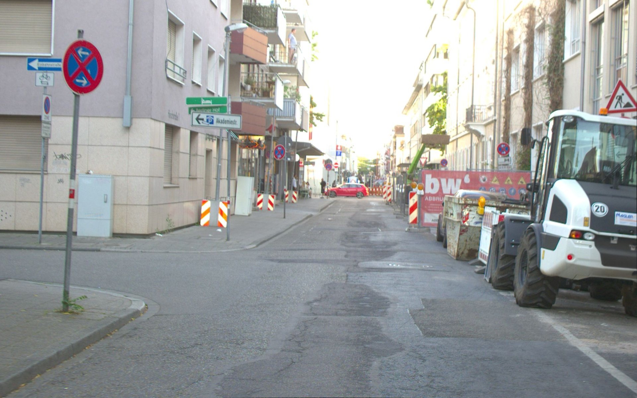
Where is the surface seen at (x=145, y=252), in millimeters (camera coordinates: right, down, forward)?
(-3803, 1276, 25293)

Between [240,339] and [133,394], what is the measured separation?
3209 millimetres

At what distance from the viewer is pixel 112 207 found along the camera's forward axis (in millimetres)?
26081

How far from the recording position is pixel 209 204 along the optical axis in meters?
34.4

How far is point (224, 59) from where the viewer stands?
36.9 meters

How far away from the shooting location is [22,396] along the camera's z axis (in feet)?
27.6

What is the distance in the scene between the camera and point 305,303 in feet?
50.5

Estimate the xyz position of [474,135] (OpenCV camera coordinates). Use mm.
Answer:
(10636, -3997, 76361)

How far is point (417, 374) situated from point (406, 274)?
10600 mm

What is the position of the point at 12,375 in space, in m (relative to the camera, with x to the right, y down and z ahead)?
(-2.44, 1.44, 9.14)

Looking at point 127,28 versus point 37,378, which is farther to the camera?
point 127,28

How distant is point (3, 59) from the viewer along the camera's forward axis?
87.8ft

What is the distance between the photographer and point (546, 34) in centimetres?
4505

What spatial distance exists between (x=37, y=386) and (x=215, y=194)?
92.5 ft

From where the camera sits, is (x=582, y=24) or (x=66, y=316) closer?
(x=66, y=316)

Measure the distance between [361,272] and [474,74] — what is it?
58089mm

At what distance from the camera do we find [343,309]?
1478 centimetres

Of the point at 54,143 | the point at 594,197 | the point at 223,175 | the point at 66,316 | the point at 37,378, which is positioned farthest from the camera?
the point at 223,175

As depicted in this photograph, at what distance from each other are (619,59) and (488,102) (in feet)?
124

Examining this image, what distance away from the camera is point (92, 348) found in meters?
10.9

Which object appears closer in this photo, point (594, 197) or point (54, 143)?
point (594, 197)

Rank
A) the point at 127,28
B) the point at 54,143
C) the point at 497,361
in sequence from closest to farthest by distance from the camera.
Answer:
the point at 497,361
the point at 54,143
the point at 127,28

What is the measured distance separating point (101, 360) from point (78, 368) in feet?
2.33
